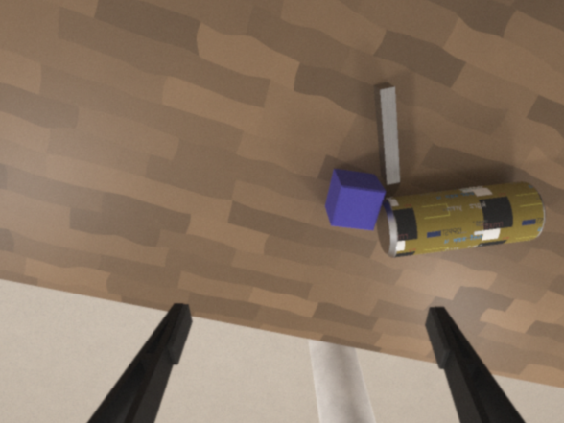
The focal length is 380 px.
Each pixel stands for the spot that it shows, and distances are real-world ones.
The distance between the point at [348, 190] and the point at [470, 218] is 0.104 metres.
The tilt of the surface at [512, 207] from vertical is 49 degrees.
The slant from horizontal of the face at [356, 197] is 0 degrees.
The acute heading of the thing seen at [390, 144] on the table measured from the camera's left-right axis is 78 degrees.
